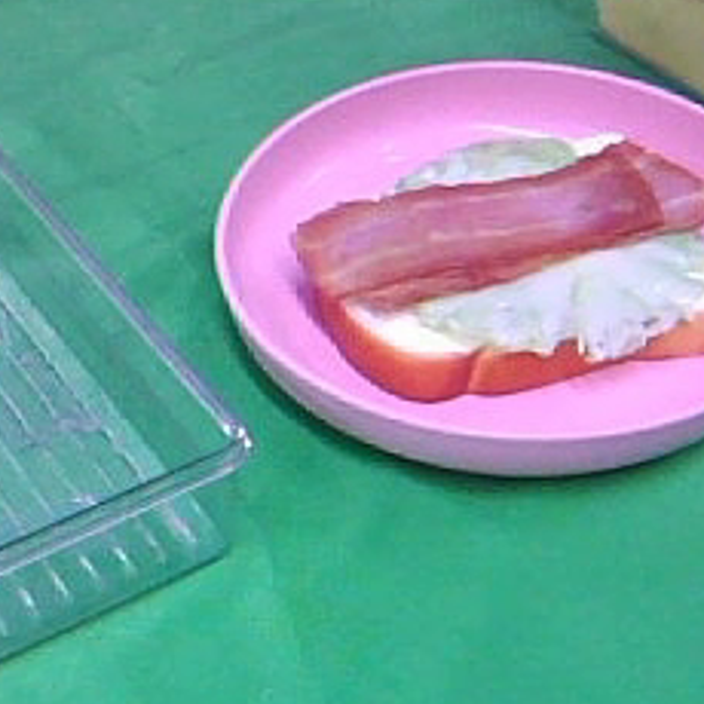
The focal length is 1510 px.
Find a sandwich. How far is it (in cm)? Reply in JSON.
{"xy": [537, 258], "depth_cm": 51.8}
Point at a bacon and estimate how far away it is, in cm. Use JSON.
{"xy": [402, 249], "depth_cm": 51.7}
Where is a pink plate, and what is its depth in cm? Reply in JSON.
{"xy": [347, 148], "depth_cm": 58.4}
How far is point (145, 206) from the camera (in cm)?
59.6
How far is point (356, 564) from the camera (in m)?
0.471
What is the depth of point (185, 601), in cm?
46.3
